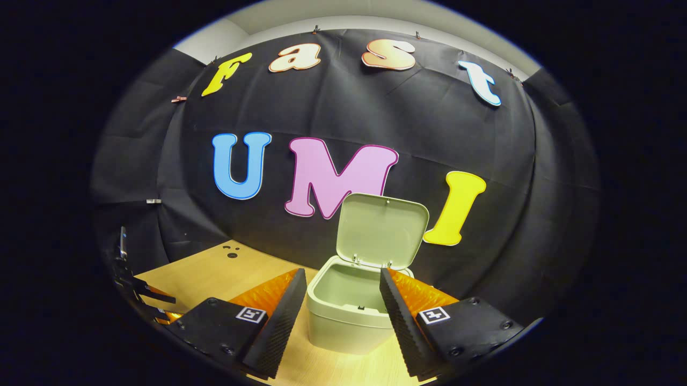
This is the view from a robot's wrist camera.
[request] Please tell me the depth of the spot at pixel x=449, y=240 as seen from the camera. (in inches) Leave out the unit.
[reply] 20.2
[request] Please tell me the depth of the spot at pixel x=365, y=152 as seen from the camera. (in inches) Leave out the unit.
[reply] 19.6
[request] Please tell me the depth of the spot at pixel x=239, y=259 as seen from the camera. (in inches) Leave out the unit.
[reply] 27.0
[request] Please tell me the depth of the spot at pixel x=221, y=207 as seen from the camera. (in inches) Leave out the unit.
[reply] 26.6
